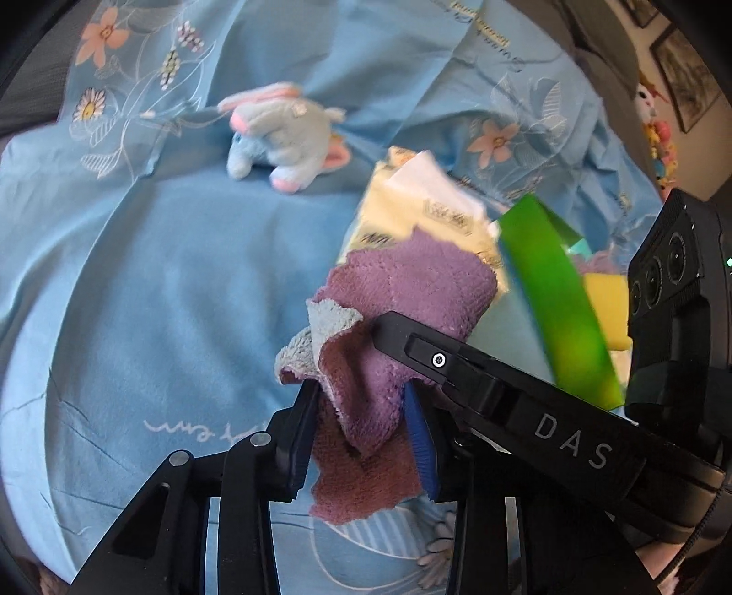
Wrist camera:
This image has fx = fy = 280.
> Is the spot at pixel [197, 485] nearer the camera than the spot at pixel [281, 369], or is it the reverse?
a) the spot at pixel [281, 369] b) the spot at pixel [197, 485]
b) the spot at pixel [197, 485]
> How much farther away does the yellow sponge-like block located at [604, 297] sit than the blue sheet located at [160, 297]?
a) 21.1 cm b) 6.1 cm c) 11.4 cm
c) 11.4 cm
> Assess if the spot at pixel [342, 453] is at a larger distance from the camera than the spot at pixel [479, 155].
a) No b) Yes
a) No
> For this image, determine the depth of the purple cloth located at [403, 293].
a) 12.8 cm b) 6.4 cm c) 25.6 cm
a) 12.8 cm
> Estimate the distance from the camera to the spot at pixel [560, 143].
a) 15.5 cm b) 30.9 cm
b) 30.9 cm
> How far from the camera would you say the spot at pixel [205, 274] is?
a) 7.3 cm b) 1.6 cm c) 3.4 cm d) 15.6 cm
d) 15.6 cm
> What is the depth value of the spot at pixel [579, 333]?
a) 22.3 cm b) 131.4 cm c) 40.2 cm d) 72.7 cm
a) 22.3 cm
